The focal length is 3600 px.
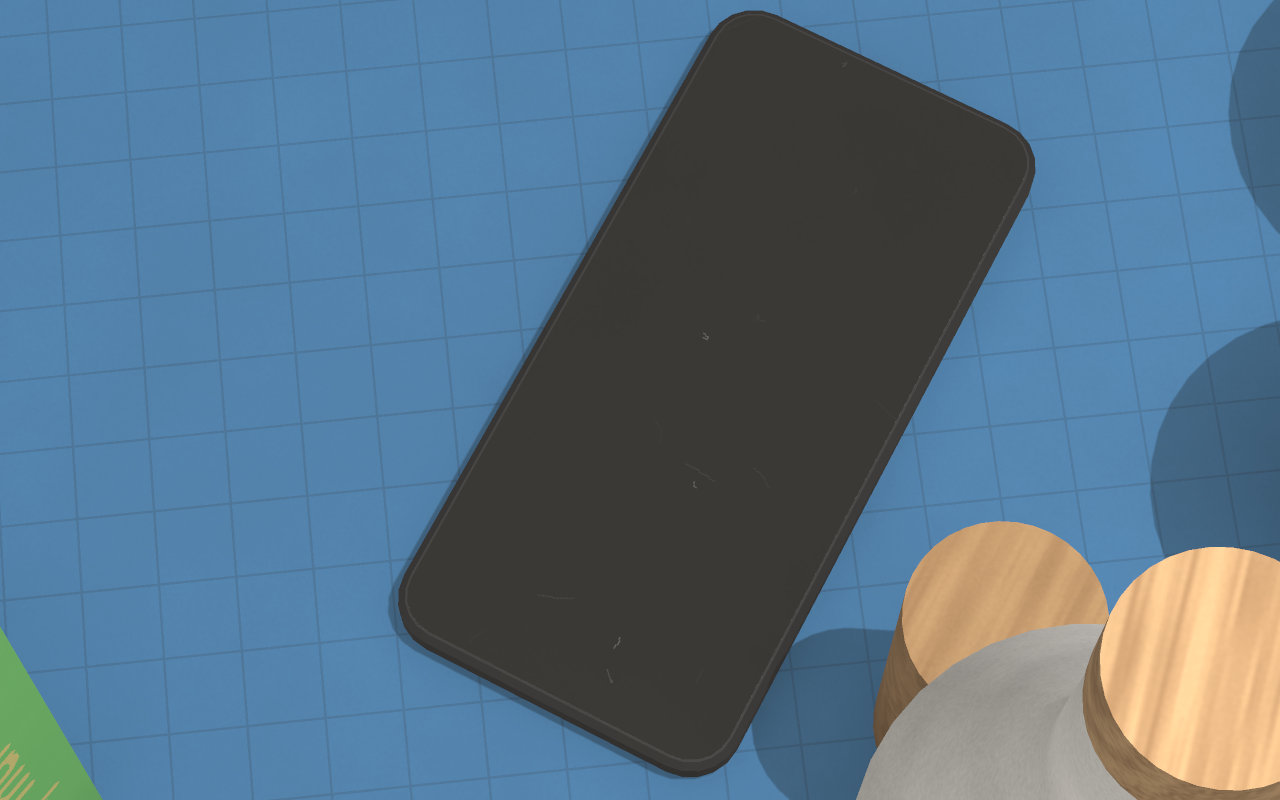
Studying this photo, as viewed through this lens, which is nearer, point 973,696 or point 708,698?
point 973,696

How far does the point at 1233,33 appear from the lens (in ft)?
2.582

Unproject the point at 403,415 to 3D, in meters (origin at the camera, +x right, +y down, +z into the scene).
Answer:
(-0.050, 0.003, 0.756)

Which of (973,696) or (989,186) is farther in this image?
(989,186)

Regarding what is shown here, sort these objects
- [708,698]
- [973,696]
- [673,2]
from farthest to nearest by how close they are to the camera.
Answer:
[673,2] → [708,698] → [973,696]

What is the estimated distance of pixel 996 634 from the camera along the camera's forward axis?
0.660 metres

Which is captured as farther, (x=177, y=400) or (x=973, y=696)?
(x=177, y=400)

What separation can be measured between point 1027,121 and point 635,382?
106 millimetres

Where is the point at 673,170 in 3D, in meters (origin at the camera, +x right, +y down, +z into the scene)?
(0.007, -0.049, 0.766)

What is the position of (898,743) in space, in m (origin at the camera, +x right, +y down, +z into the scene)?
(0.039, 0.051, 0.536)

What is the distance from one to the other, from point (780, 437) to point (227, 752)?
131mm

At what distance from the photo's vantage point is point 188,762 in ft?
2.399

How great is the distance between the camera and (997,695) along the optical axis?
1.699 feet

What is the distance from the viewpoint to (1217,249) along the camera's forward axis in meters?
0.770

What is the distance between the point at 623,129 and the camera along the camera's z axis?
2.554 feet

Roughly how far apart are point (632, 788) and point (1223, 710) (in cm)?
31.5

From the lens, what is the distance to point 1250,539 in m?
0.749

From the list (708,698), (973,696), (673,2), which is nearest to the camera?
(973,696)

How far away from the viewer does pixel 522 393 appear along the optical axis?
749mm

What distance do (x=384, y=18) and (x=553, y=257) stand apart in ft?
0.221

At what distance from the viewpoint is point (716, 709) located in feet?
2.386

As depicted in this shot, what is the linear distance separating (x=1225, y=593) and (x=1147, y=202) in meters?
0.351

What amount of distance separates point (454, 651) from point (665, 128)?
124 millimetres
